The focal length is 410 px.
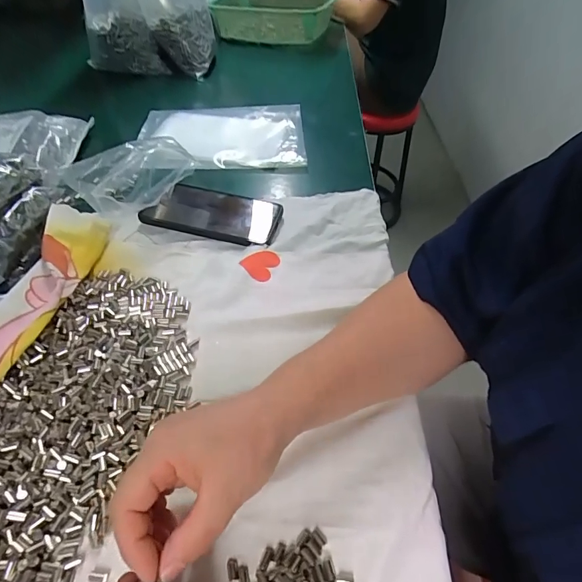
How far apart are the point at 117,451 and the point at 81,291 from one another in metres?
0.177

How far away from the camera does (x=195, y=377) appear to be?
361 mm

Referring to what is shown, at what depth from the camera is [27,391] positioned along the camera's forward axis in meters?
0.331

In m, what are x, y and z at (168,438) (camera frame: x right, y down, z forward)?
(-0.069, 0.083, 0.234)

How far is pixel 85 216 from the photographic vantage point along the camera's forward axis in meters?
0.462

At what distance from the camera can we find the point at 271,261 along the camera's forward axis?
458 mm

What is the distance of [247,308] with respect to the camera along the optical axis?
0.413 m

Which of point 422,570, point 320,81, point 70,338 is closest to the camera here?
point 422,570

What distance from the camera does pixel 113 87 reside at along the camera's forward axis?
0.825 meters

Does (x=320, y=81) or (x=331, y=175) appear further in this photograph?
(x=320, y=81)

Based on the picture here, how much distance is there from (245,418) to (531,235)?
20.3 cm

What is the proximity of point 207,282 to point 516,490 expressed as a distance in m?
0.325

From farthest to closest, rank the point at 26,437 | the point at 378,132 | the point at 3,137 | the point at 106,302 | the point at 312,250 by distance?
1. the point at 378,132
2. the point at 3,137
3. the point at 312,250
4. the point at 106,302
5. the point at 26,437

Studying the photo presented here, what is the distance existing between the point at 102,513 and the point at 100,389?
0.092m

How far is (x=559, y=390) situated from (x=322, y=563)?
0.592 ft

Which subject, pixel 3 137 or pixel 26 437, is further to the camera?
pixel 3 137

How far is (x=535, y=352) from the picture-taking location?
237 mm

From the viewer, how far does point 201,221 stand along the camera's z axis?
54.8 centimetres

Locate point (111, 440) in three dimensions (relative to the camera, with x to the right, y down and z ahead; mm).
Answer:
(-135, 112, 313)

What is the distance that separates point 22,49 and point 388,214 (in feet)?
4.346

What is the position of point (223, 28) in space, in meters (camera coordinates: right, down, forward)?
(-0.152, -0.593, 0.926)

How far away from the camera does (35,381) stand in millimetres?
338

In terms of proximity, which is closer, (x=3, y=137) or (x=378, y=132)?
(x=3, y=137)
